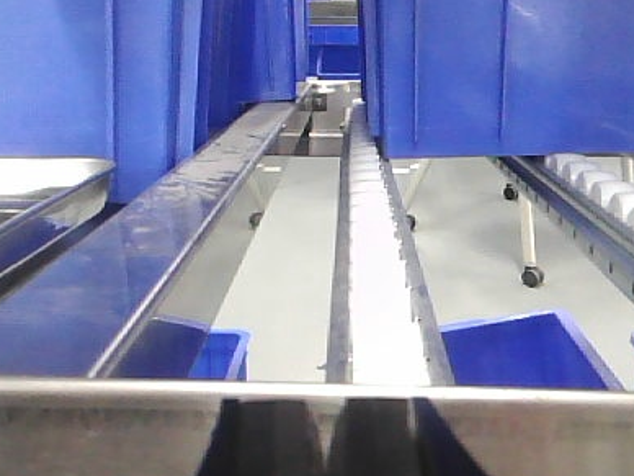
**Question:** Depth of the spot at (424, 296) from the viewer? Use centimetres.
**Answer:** 29.6 centimetres

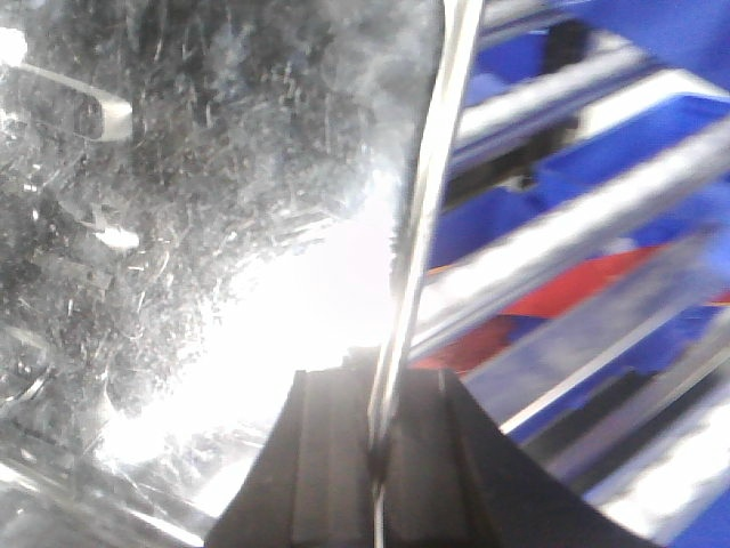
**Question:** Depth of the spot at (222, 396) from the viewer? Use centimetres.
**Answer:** 19.9 centimetres

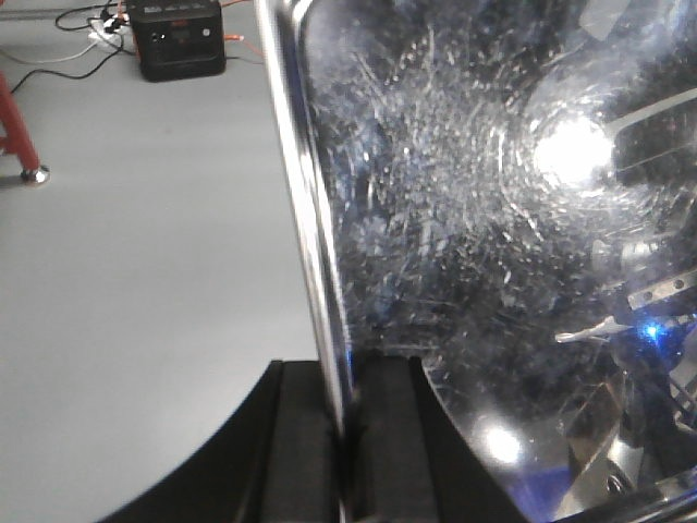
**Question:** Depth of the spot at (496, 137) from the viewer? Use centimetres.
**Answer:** 14.1 centimetres

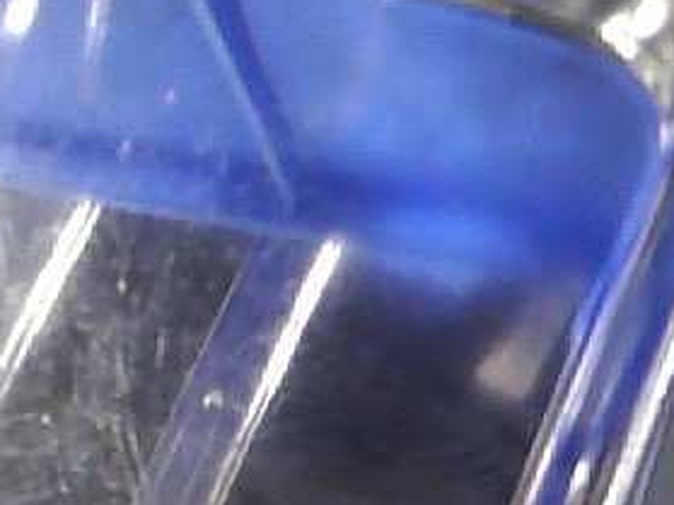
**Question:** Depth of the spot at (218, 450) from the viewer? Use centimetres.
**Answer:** 26.0 centimetres

